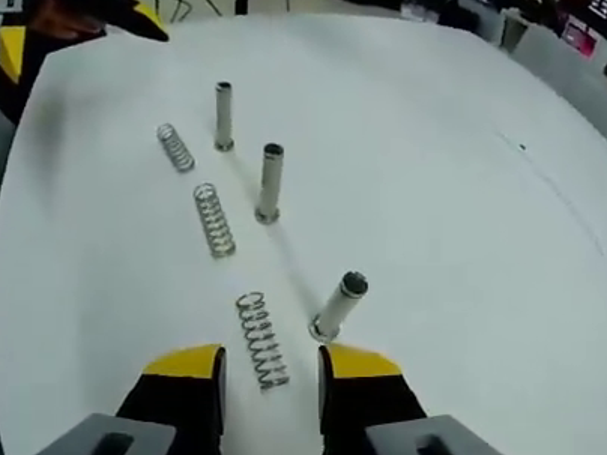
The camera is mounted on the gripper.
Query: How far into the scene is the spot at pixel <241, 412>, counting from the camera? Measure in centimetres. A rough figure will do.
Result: Roughly 14 centimetres
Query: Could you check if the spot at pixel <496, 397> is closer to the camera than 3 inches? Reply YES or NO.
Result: NO
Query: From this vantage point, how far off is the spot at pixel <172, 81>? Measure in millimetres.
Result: Roughly 311 millimetres
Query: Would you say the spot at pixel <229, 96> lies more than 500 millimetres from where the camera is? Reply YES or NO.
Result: NO
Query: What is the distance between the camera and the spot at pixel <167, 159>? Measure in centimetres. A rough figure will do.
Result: Roughly 23 centimetres
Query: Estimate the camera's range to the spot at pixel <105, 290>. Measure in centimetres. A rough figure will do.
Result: Roughly 16 centimetres
